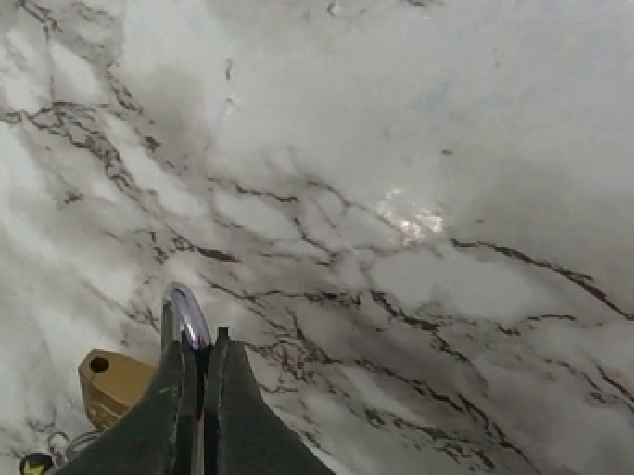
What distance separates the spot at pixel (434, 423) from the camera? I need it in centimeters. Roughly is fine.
~16 centimetres
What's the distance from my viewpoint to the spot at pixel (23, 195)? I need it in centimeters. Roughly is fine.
~21 centimetres
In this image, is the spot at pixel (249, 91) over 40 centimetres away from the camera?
nope
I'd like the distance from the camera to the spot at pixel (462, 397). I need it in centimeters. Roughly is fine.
~15 centimetres
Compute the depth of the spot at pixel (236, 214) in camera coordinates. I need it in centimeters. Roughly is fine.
~17 centimetres
